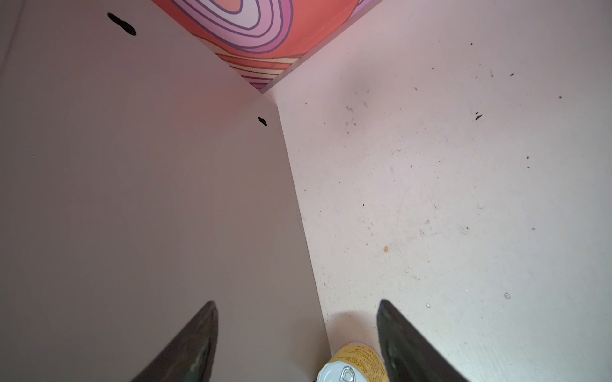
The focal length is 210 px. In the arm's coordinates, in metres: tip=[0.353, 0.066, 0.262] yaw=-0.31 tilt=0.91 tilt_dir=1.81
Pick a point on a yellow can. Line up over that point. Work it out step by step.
Yellow can: at (355, 365)
Spot straight below the gripper: (392, 271)
Error right in the picture ≈ -0.044 m
Error up in the picture ≈ -0.098 m
Picture right, in the arm's axes = (cos(yaw), sin(yaw)) = (cos(-0.31), sin(-0.31)) = (0.952, -0.305)
Picture up, in the arm's axes = (-sin(yaw), cos(yaw)) = (0.305, 0.952)
Move = error right × picture right + error up × picture up = -0.044 × (0.952, -0.305) + (-0.098) × (0.305, 0.952) = (-0.072, -0.080) m
Goal = tip + move = (0.353, 0.066) + (-0.072, -0.080) = (0.281, -0.014) m
Distance to move = √((-0.072)² + (-0.080)²) = 0.108 m
Lined up to begin with (within 0.02 m)? 0.108 ≥ 0.02, so no
